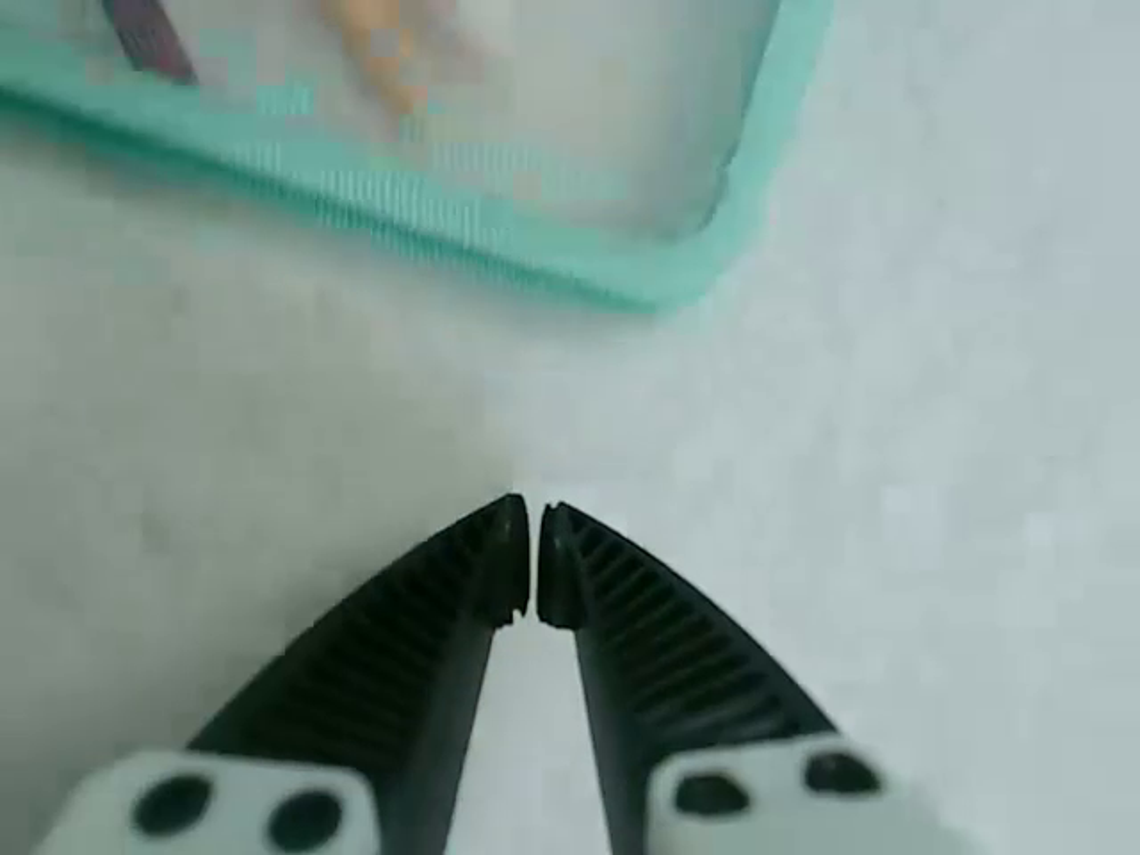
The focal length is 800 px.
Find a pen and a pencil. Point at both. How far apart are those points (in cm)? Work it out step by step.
Pen: pixel (143, 34), depth ~ 15.2 cm
Pencil: pixel (383, 34), depth ~ 16.1 cm
Gap in the image plane ~ 4.4 cm
Depth gap = 16.1 - 15.2 = 0.9 cm
Distance = sqrt(gap in the image plane**2 + depth gap**2) = sqrt(4.4**2 + 0.9**2) = 4.5 cm
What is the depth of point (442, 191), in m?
0.153
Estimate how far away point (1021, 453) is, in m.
0.169
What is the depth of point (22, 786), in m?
0.130
